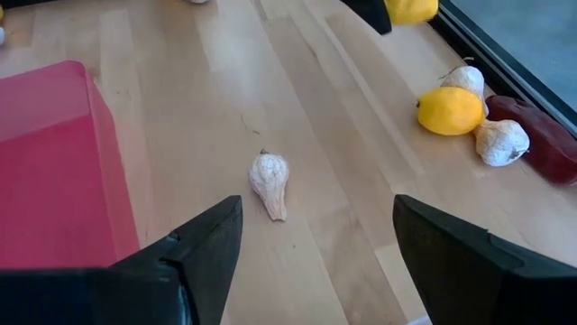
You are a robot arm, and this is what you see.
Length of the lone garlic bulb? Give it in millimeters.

At its longest, the lone garlic bulb measures roughly 56 millimeters.

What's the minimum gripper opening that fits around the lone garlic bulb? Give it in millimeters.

The lone garlic bulb is approximately 34 millimeters in width.

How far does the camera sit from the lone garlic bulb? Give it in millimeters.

From the viewpoint of this photo, the lone garlic bulb is 277 millimeters away.

